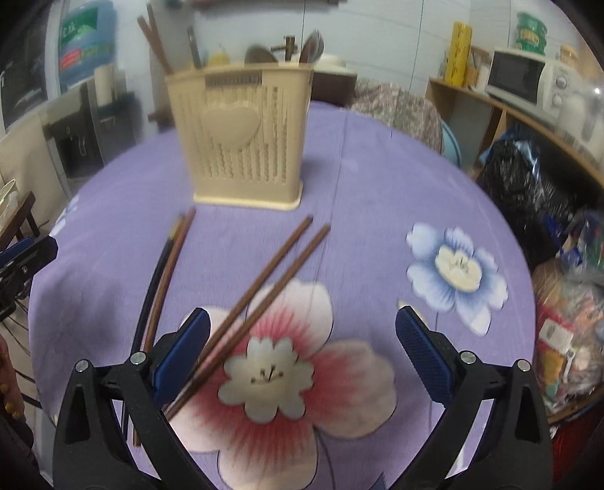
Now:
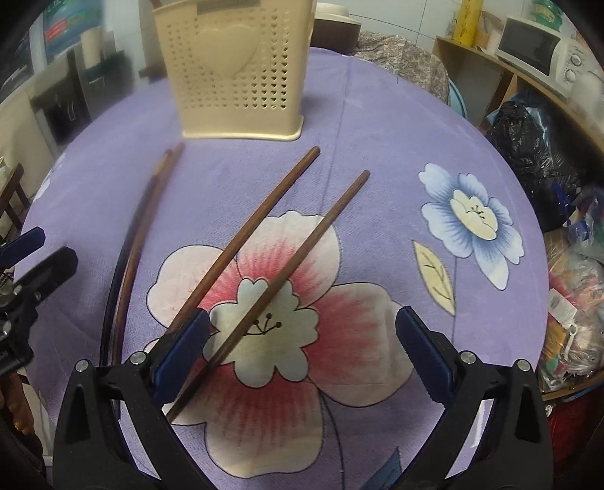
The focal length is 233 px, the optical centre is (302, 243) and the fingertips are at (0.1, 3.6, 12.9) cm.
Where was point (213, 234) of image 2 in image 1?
[225, 297]
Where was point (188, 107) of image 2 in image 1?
[199, 172]
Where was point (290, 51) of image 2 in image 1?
[289, 128]
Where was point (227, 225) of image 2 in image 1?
[236, 290]
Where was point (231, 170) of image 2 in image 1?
[239, 238]
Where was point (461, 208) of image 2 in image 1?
[445, 264]
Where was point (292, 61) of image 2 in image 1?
[292, 137]
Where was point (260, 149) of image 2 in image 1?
[264, 219]
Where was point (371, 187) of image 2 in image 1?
[362, 253]
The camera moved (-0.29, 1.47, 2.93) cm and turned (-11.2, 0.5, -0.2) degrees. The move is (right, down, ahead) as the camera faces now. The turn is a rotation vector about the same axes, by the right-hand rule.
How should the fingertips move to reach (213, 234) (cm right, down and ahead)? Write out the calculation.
In image 1: (225, 297)
Lens distortion: too large to triangulate
Depth by eye ≈ 14.9 cm
Right of the camera ≈ -6.0 cm
Down from the camera ≈ -0.6 cm
Offset = (right, down, depth) − fingertips = (-6.0, -0.6, 14.9) − (0.1, 3.6, 12.9) = (-6.1, -4.2, 2.0) cm
Is that point where the fingertips would close? no
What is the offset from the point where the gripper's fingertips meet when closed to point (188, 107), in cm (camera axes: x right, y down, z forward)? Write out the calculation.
In image 1: (199, 172)
Lens distortion: too large to triangulate
Depth by eye ≈ 18.2 cm
Right of the camera ≈ -11.4 cm
Down from the camera ≈ -13.5 cm
Offset = (right, down, depth) − fingertips = (-11.4, -13.5, 18.2) − (0.1, 3.6, 12.9) = (-11.5, -17.1, 5.3) cm
Is that point where the fingertips would close? no
